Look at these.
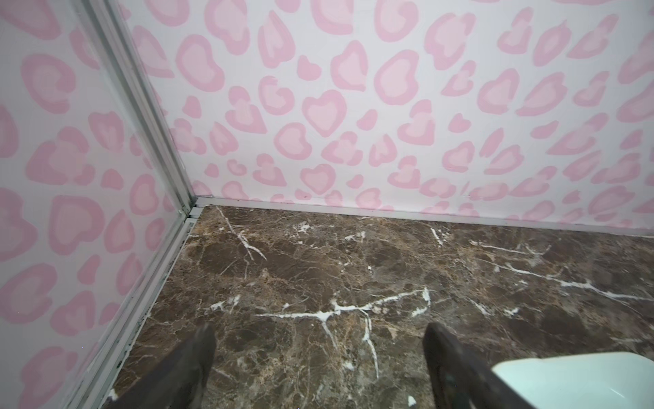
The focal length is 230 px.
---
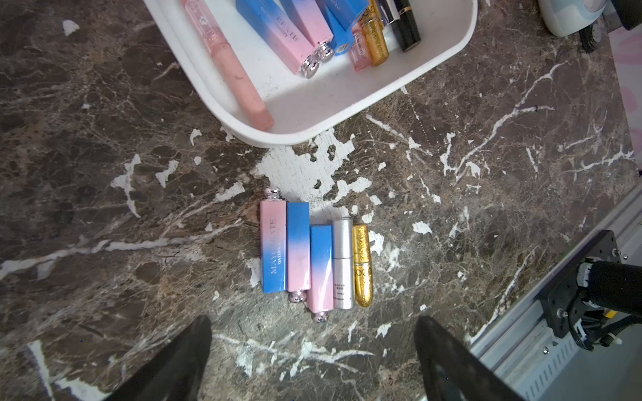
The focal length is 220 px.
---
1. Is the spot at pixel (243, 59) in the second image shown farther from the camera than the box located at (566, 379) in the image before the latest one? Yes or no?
No.
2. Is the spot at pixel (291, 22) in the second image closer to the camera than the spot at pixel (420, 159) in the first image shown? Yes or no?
Yes.
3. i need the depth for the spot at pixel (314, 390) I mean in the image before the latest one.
~11.3 in.
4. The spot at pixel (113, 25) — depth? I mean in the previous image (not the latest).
~12.4 in.
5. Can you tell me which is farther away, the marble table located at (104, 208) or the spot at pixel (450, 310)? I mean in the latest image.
The spot at pixel (450, 310).
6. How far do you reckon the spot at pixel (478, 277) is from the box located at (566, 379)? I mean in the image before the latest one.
~5.7 in.
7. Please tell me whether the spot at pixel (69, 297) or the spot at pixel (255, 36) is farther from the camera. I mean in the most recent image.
The spot at pixel (255, 36).
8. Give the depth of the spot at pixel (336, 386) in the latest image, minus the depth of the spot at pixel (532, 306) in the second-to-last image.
-6.0 in.
